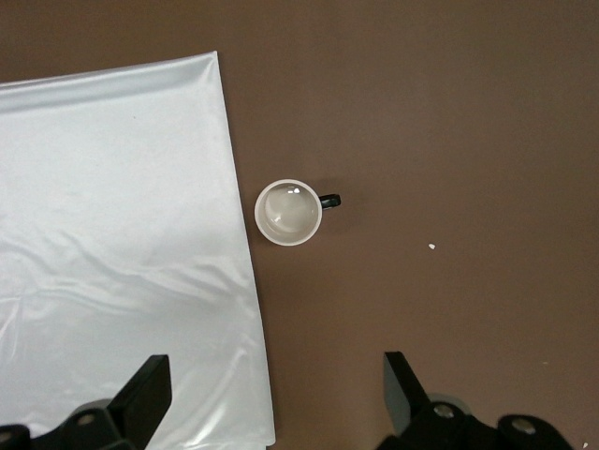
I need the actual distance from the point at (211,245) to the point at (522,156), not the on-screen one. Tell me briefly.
About 53.1 cm apart.

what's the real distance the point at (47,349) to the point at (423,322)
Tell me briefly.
Estimated: 67.0 cm.

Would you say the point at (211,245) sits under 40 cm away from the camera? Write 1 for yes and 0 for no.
0

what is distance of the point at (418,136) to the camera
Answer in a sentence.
It's 58.1 cm away.

